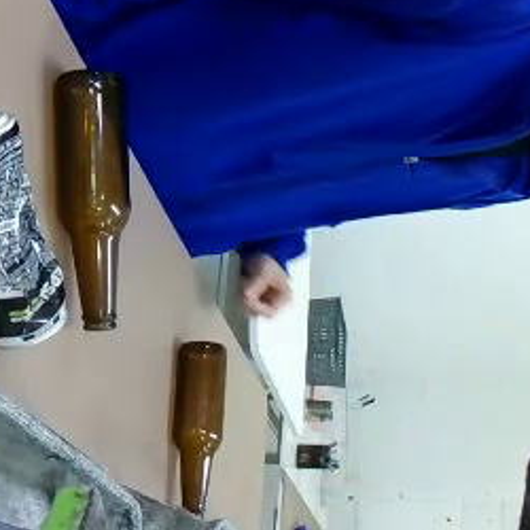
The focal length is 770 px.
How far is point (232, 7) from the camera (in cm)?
67.5
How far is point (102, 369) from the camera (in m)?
0.64
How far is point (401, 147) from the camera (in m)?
0.74
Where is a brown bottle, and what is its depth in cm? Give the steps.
Position in the image: (87, 96)
Endpoints: (88, 72), (101, 328)
Apparent size = √((101 − 88)² + (328 − 72)²) = 256 px
Physical size ≈ 18.9 cm
Depth = focal length × physical size / apparent size = 770 × 18.9 / 256 = 56.8 cm
